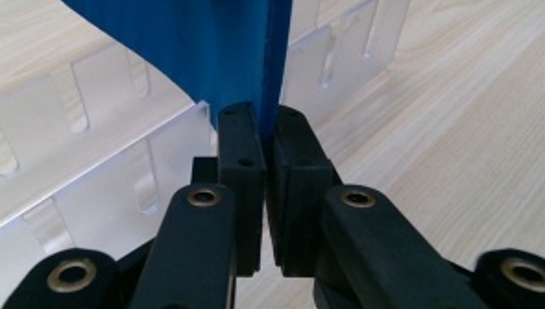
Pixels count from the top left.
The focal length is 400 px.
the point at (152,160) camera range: 15.5 cm
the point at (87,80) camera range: 19.2 cm
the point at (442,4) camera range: 33.3 cm
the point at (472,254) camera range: 19.6 cm
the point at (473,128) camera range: 24.7 cm
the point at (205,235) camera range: 6.5 cm
